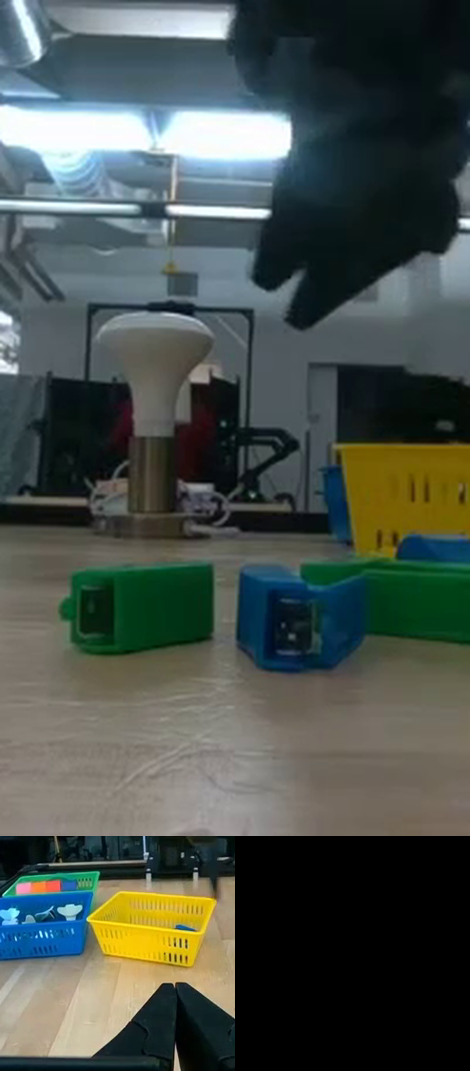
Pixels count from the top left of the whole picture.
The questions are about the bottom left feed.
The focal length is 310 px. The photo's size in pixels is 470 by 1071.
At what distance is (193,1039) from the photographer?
0.075 metres

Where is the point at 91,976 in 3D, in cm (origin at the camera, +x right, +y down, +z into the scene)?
(-3.1, 2.8, 38.7)

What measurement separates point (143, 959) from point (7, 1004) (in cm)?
17.0

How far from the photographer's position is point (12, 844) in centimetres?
220.7

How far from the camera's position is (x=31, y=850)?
2176 millimetres

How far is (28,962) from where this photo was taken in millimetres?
429

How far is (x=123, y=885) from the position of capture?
0.688 metres

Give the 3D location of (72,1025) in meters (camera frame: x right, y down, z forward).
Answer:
(-0.044, 0.072, 0.315)

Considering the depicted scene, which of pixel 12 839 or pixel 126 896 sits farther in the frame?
pixel 12 839

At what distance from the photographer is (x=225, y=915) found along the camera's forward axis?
0.501 meters

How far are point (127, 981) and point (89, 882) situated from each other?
0.919 ft

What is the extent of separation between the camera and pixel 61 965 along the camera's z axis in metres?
0.416

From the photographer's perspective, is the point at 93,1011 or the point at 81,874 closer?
the point at 93,1011

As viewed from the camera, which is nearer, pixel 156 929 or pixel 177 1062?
pixel 177 1062

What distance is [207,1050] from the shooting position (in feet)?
0.211

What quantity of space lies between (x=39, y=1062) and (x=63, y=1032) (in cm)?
28.2

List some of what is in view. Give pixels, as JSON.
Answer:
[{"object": "yellow basket", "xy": [152, 926]}]

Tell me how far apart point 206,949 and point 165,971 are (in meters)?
0.075
